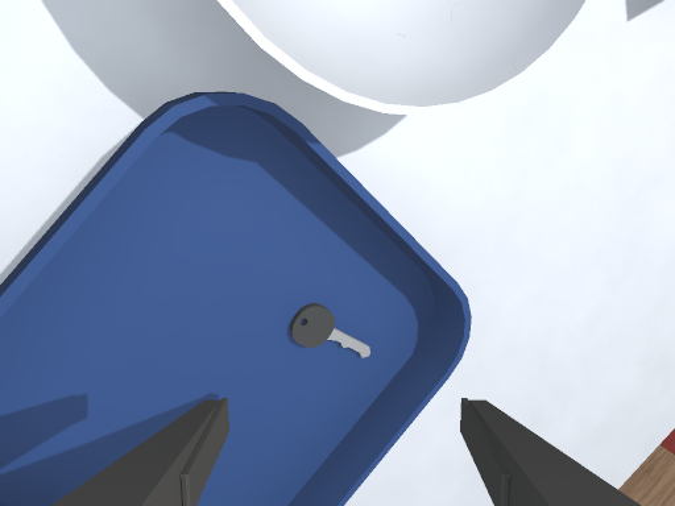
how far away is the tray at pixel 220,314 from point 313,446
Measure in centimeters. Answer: 10.1 centimeters
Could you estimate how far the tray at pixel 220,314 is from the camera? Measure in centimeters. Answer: 21.6 centimeters
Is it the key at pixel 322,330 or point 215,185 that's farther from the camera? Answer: the key at pixel 322,330
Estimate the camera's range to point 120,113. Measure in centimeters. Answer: 17.8 centimeters
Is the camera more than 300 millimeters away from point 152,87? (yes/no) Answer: no
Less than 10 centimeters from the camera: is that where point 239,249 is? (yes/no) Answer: no
